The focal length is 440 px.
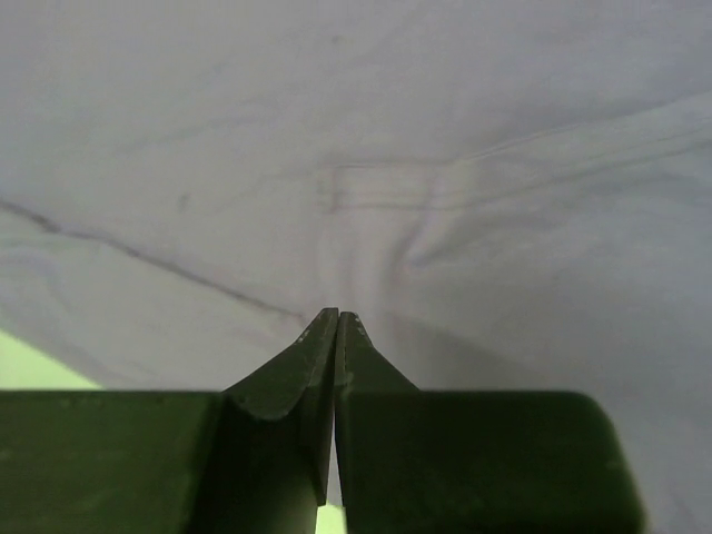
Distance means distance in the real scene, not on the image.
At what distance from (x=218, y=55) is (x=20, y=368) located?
1.088 feet

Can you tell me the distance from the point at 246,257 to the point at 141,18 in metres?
0.16

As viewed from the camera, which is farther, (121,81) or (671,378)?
(121,81)

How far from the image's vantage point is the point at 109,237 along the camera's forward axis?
0.30 metres

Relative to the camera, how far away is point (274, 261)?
0.815ft

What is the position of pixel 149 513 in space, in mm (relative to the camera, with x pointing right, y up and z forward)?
(-14, -16, 29)

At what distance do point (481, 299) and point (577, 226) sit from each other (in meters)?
0.05

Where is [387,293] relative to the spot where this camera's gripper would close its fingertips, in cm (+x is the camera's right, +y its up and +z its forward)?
(2.2, 0.7, 7.4)

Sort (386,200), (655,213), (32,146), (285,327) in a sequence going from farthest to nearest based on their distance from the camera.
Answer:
1. (32,146)
2. (285,327)
3. (386,200)
4. (655,213)

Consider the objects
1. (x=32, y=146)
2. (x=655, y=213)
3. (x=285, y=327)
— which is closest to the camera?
(x=655, y=213)

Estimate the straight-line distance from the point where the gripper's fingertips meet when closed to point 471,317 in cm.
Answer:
8.5

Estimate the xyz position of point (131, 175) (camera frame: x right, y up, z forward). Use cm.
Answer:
(-14.6, 6.4, 28.2)

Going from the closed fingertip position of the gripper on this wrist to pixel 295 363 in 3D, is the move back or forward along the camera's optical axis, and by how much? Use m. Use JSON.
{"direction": "back", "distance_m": 0.054}

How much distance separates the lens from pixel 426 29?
0.639 ft

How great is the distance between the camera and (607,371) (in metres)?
0.19

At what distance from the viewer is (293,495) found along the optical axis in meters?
0.06

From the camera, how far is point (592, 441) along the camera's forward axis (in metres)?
0.03

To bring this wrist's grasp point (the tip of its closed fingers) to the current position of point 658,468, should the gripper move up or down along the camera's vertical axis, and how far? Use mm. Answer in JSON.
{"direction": "down", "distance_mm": 68}

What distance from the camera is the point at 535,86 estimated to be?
181 millimetres

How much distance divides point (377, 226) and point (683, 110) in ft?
0.43

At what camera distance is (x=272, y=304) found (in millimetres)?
255

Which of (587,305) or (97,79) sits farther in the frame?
(97,79)

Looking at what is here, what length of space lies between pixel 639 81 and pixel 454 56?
2.92 inches

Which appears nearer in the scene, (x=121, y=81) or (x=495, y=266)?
(x=495, y=266)

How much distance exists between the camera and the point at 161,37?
0.833 feet

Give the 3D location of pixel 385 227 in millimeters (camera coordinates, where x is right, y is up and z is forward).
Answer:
(15, 23, 218)

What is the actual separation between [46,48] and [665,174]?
374 millimetres
